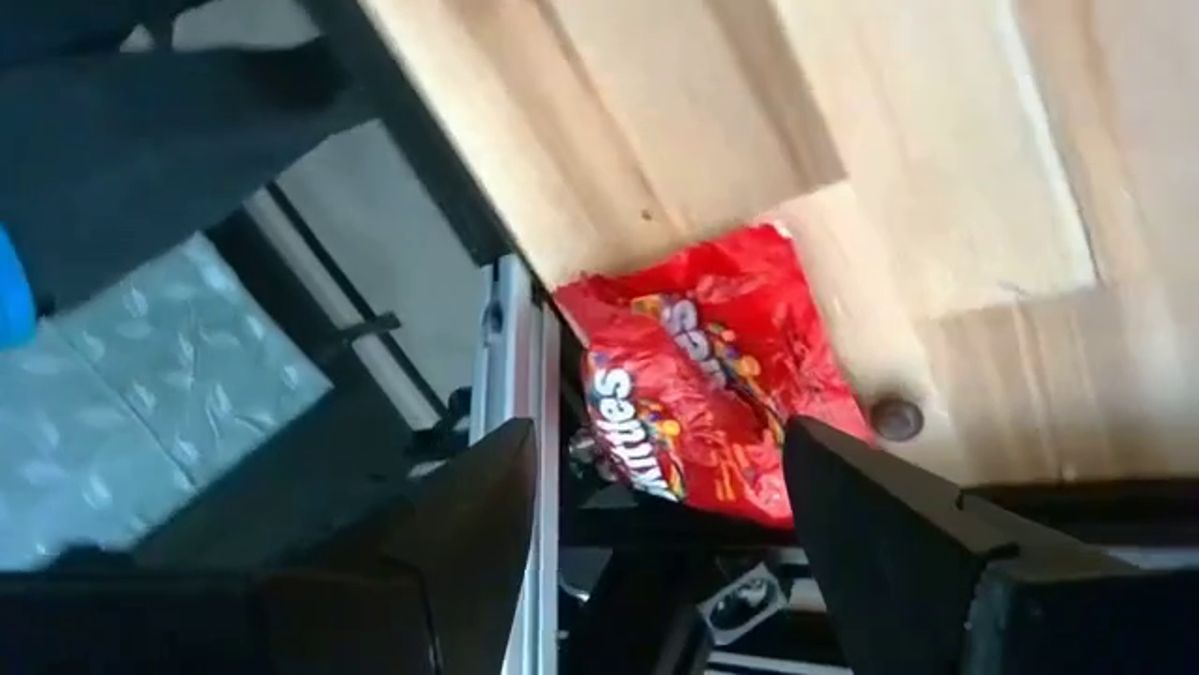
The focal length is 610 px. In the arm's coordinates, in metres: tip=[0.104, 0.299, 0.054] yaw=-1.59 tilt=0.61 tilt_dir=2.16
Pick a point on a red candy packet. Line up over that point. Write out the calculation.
Red candy packet: at (709, 362)
Spot straight below the gripper: (769, 289)
Gap right in the picture: about -0.011 m
Gap up in the picture: about -0.023 m
Picture right, in the arm's axes = (cos(yaw), sin(yaw)) = (cos(-1.59), sin(-1.59)) = (-0.019, -1.000)
Picture up, in the arm's axes = (-sin(yaw), cos(yaw)) = (1.000, -0.019)
Move = gap right * picture right + gap up * picture up = -0.011 * (-0.019, -1.000) + (-0.023) * (1.000, -0.019) = (-0.023, 0.011) m
New position = tip + move = (0.104, 0.299) + (-0.023, 0.011) = (0.081, 0.310) m
Length of the move = sqrt((-0.023)^2 + 0.011^2) = 0.025 m
Lined up before the move (within 0.02 m)? 0.025 >= 0.02, so no
